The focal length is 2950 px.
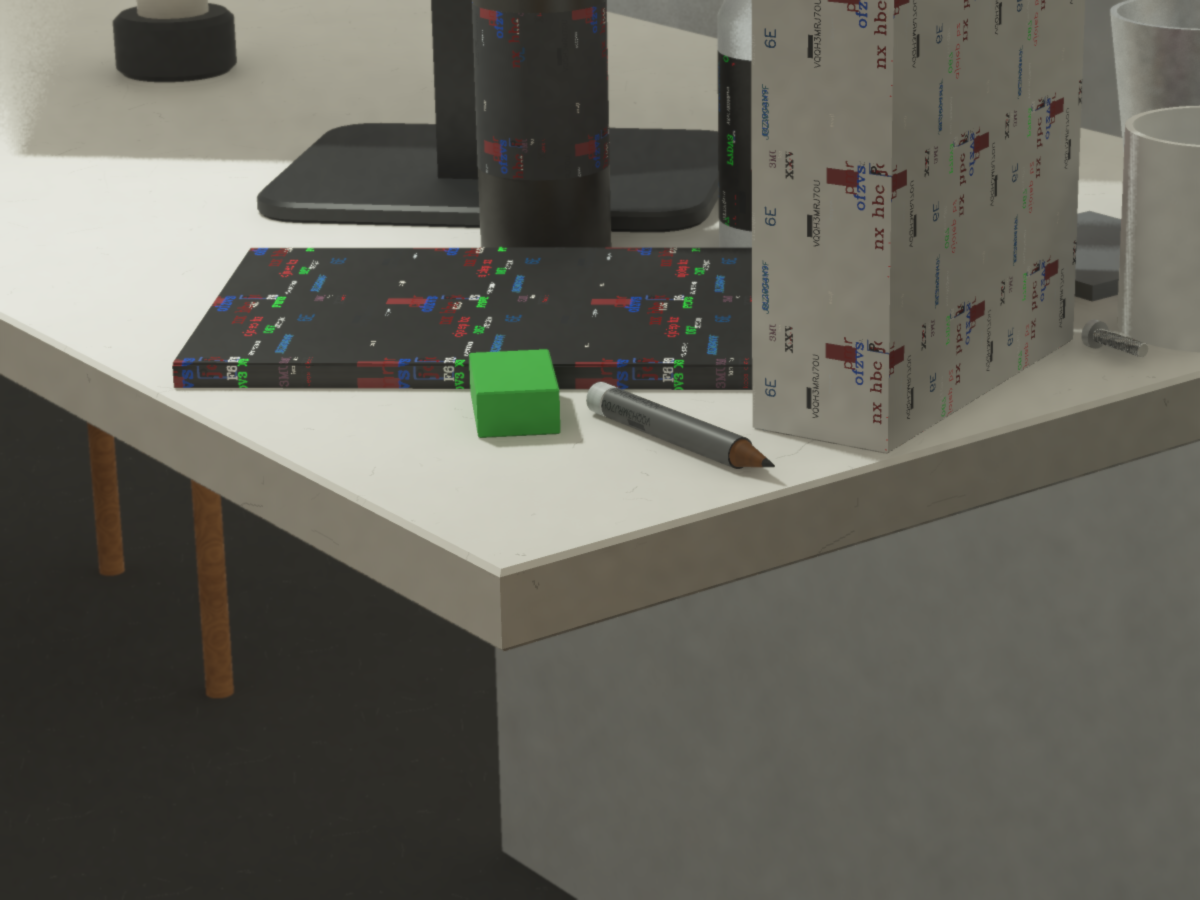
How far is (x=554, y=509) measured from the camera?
103.4cm

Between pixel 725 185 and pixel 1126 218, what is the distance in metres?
0.202

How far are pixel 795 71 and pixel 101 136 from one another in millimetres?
628

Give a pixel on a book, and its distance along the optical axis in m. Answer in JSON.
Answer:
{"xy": [476, 310], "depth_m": 1.228}

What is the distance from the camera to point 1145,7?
1387mm

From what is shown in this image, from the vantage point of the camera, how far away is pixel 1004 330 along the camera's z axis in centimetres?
114.8

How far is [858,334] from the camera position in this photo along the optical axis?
107.2 cm

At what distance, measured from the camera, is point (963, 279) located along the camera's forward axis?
1.109 metres

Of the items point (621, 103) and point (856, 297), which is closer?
point (856, 297)

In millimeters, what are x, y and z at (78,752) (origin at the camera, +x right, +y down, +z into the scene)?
(-512, 297, 2894)

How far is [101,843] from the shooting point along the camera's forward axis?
8.886ft

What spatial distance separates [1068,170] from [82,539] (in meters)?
2.412

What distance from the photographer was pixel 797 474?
1.063 meters

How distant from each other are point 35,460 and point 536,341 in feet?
8.569

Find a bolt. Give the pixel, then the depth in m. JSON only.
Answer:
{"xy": [1102, 336], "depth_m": 1.189}

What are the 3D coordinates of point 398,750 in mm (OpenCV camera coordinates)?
(-197, 294, 2884)

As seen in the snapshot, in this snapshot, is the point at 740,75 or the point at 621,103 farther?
the point at 621,103

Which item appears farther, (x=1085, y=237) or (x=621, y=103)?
(x=621, y=103)

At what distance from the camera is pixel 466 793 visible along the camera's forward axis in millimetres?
2791
